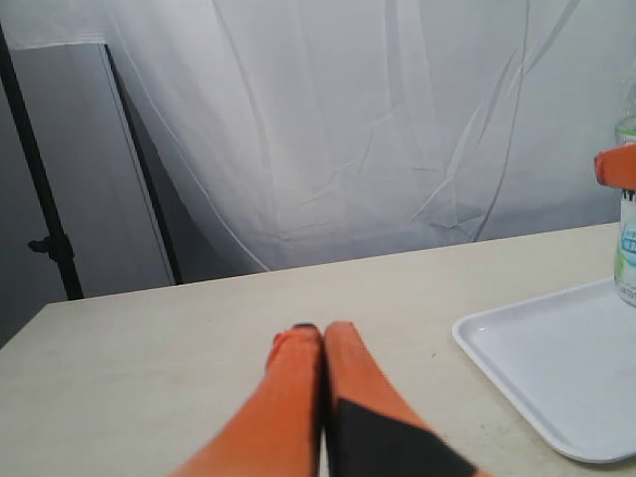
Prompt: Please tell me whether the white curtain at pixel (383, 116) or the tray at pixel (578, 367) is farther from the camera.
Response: the white curtain

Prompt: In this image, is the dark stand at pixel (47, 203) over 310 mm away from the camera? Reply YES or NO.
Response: YES

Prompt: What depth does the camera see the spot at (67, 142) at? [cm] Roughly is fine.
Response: 80 cm

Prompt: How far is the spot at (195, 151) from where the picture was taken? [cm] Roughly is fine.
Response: 75 cm

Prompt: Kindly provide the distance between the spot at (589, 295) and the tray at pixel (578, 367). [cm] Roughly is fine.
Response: 12 cm

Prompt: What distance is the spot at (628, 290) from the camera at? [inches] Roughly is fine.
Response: 16 in

